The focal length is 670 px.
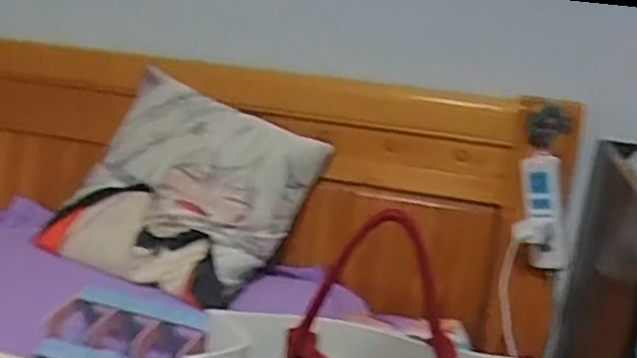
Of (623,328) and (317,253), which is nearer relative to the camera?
(623,328)

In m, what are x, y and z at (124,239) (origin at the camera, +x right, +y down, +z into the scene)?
(-0.309, 0.097, 1.073)

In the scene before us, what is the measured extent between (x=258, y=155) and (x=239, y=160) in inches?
1.44

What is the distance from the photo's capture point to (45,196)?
4.340 ft

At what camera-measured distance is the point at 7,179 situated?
133.0 centimetres

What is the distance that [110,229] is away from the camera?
42.23 inches

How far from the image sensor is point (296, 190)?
1154mm

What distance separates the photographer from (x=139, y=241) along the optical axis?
1074mm

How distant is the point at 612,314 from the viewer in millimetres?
1066

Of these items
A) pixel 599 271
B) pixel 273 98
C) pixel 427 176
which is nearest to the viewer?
pixel 599 271

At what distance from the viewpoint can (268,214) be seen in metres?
1.12

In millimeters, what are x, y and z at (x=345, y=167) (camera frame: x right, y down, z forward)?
(45, -20, 1115)

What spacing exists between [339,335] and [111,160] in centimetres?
62.4

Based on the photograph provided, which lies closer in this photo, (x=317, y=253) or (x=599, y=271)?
(x=599, y=271)

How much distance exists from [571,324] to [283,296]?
471 millimetres

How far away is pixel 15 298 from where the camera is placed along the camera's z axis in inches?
51.17

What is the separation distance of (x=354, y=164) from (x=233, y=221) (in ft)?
0.72

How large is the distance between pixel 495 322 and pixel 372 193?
0.29 m

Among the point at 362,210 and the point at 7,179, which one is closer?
the point at 362,210

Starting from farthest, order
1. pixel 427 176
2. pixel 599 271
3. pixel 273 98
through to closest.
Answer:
1. pixel 273 98
2. pixel 427 176
3. pixel 599 271

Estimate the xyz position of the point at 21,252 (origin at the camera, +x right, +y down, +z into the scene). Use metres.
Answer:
(-0.567, 0.140, 1.285)

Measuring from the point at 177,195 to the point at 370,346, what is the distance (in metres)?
0.54

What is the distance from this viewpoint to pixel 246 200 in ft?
3.63
